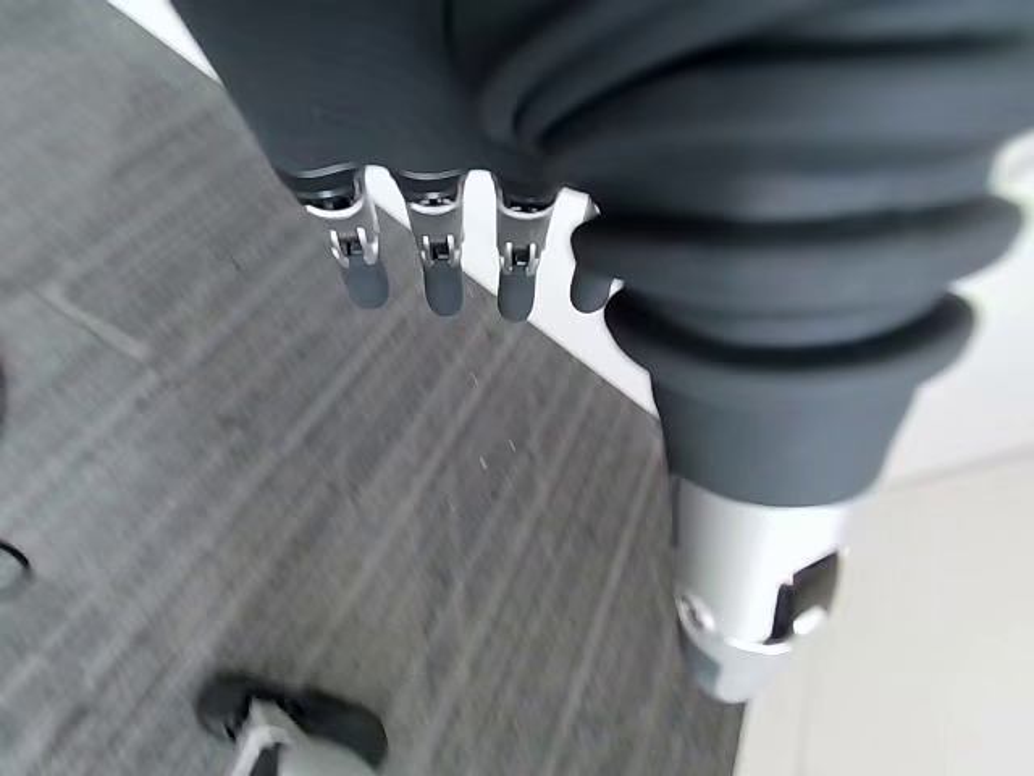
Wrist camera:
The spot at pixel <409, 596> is 0.0cm above the floor.
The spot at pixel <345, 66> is 60.7cm above the floor.
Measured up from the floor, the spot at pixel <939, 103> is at 64.5cm.
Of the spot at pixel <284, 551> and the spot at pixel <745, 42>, the spot at pixel <284, 551> is lower.
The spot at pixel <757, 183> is 63.3cm above the floor.
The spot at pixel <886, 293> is 63.4cm above the floor.
